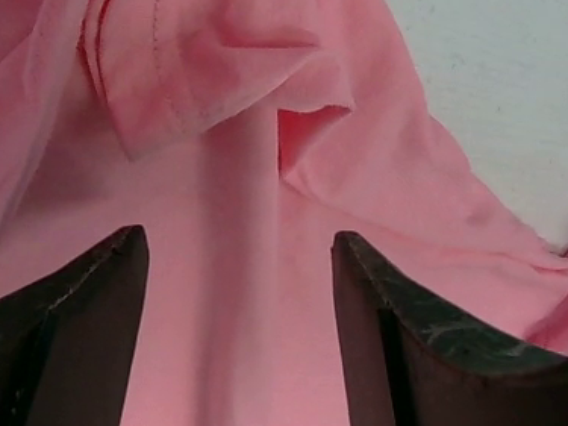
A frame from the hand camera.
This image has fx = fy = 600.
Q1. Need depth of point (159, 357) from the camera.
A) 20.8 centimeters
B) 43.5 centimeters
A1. A)

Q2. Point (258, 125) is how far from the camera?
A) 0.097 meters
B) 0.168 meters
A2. B)

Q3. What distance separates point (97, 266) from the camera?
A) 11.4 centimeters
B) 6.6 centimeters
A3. A)

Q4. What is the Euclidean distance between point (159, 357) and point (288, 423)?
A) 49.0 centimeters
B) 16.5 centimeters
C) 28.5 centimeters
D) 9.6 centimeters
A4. D)

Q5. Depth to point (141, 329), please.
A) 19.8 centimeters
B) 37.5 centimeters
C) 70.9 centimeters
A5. A)

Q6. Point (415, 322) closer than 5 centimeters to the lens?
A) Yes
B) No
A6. B)

